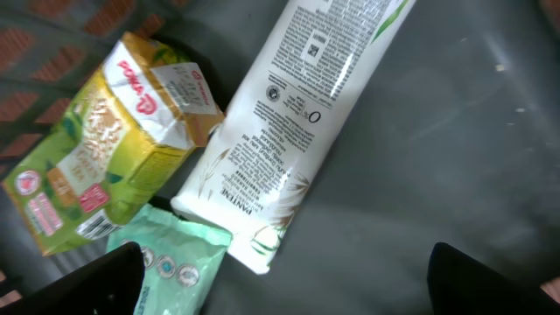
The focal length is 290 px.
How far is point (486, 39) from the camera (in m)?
0.146
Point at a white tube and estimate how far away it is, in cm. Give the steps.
Pixel: (246, 187)
Opposite edges: (241, 85), (335, 136)
Span in pixels = sqrt((335 - 241)**2 + (136 - 85)**2) = 107 px
True span ~ 5.8 cm
Depth = focal length * true span / span in pixels = 290 * 5.8 / 107 = 15.7 cm
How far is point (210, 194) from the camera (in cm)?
16.6
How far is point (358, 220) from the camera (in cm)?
17.6
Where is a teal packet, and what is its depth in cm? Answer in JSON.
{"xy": [184, 245], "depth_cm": 17.7}
